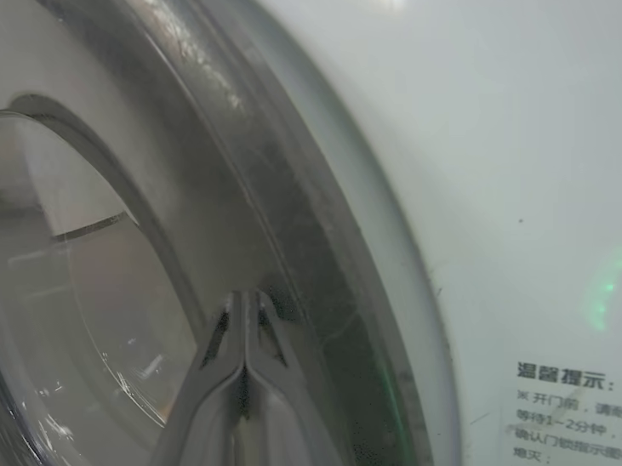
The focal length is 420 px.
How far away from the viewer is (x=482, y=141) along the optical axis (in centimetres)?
10.2

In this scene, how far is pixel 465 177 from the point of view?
106 millimetres

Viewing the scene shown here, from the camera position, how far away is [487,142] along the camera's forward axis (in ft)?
0.33

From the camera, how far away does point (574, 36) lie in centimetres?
9.0

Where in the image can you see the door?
(45, 270)

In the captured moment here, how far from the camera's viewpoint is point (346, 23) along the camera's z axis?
107 mm

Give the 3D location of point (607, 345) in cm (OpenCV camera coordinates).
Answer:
(6.4, 2.5, 10.2)

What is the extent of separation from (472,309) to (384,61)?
0.07 meters

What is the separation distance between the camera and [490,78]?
0.322ft

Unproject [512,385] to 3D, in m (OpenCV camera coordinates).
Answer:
(0.049, 0.038, 0.113)

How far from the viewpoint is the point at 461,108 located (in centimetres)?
10.2

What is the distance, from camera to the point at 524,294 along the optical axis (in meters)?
0.11

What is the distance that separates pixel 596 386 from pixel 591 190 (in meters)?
0.04

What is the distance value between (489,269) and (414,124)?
0.04 m
